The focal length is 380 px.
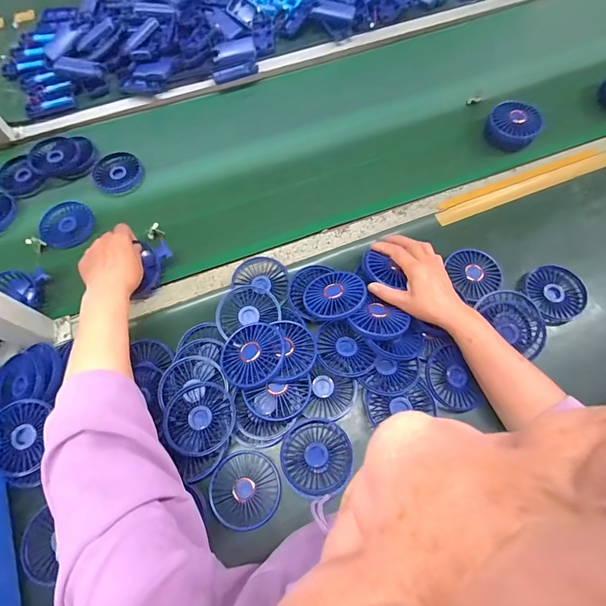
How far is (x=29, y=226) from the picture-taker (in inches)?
26.07

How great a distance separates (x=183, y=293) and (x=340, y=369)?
26.4 cm

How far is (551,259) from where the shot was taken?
59.7 centimetres

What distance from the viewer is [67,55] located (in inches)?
29.33

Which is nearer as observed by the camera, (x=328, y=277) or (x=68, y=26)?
(x=328, y=277)

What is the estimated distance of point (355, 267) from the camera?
1.875 feet

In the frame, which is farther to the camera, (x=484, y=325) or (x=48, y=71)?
(x=48, y=71)

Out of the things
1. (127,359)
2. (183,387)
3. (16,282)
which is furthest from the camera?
(16,282)

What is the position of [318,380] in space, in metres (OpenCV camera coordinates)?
(0.021, 0.106, 0.512)

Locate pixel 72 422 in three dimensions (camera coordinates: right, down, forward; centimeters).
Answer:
(-21.2, 11.0, 34.7)

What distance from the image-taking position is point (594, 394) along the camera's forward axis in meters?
0.62

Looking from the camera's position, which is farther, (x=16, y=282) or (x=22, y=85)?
(x=22, y=85)

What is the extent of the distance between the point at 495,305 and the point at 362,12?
2.127 feet

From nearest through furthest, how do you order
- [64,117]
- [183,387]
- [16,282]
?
1. [183,387]
2. [16,282]
3. [64,117]

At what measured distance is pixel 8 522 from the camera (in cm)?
45.3

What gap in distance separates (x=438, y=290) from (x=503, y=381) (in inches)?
5.29

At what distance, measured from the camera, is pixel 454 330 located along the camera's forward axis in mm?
480

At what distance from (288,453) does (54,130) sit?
73.1 centimetres

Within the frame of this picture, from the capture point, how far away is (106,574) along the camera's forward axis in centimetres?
24.0

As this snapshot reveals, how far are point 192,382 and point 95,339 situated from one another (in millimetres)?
134

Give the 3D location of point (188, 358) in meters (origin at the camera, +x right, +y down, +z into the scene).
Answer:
(-0.155, 0.075, 0.510)

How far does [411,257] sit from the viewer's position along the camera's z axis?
0.51 meters

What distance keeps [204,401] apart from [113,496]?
0.620 feet
